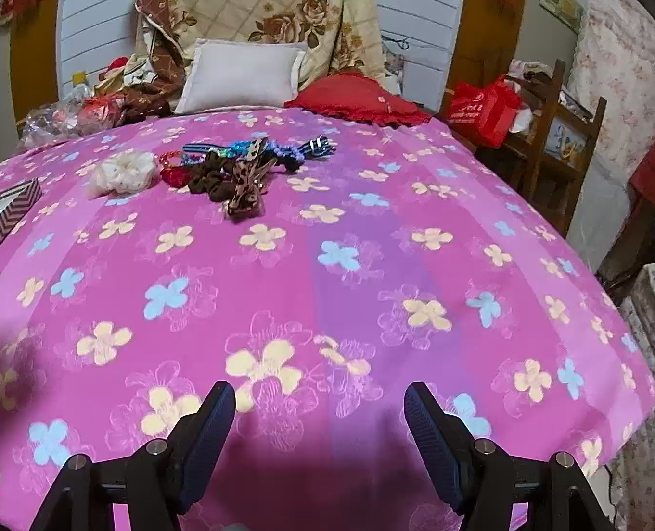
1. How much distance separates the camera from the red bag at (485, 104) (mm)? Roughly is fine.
949 mm.
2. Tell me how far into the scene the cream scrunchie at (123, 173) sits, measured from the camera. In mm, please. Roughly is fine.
303 mm.
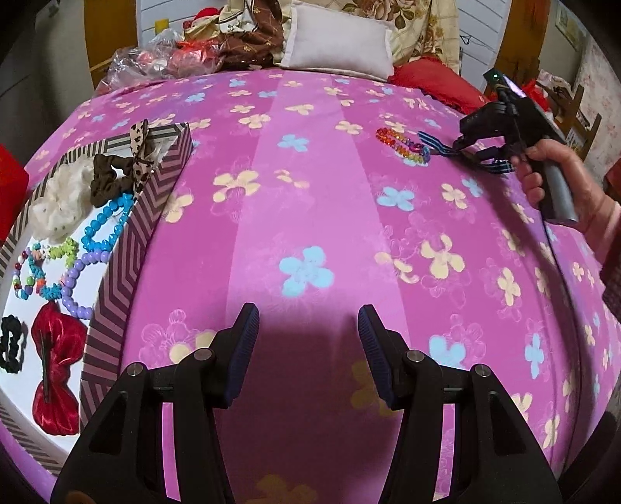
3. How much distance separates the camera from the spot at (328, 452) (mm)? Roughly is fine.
96 mm.
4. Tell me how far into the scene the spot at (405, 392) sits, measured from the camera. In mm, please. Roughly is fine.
63 mm.
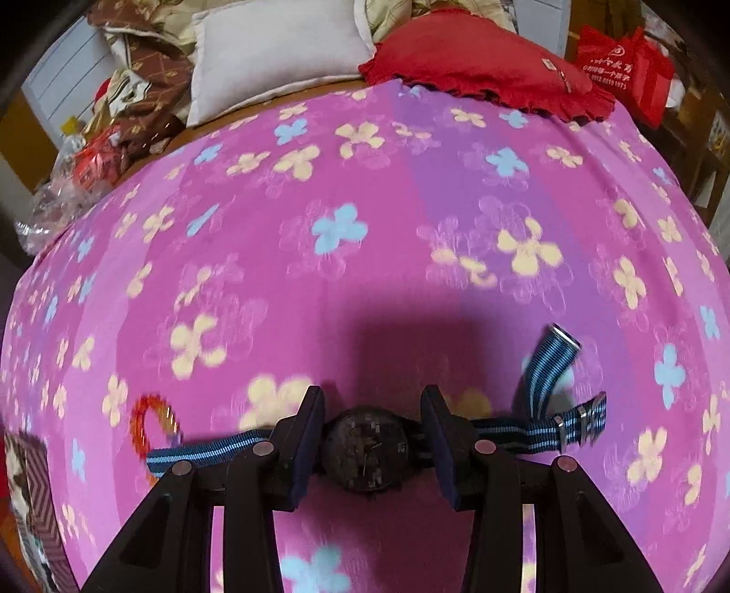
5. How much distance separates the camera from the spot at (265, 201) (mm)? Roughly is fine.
194 mm.
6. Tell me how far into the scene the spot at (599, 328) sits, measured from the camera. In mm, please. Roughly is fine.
127 mm.
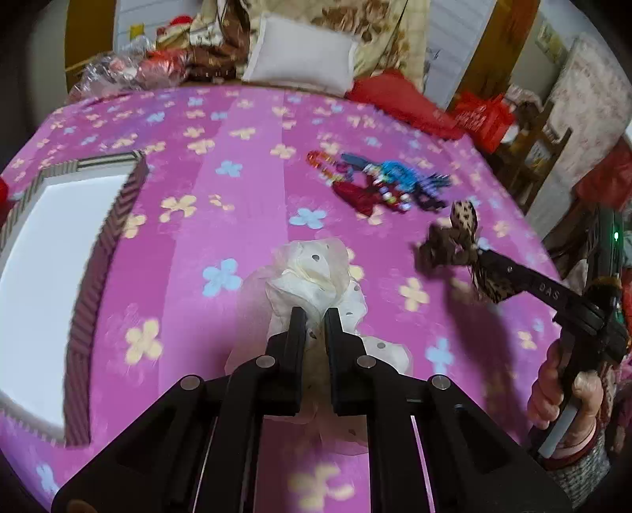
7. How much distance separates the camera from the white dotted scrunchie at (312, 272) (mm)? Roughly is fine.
134 mm.
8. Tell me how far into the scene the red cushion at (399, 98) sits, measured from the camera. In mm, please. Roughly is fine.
639 mm.
